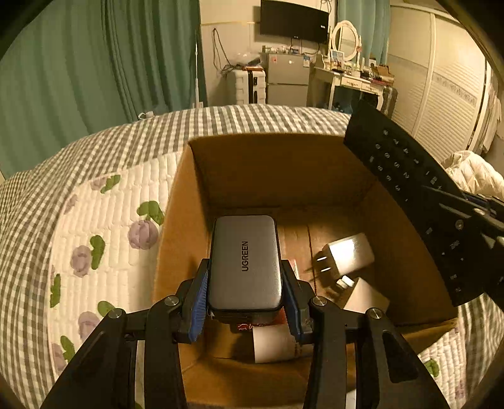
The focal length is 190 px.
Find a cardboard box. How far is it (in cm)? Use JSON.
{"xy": [321, 196], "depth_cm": 22.3}
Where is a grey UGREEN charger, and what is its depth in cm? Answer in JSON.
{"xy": [245, 280], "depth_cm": 10.1}
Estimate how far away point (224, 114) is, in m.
0.380
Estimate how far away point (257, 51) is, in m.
1.394
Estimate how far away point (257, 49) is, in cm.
138.7
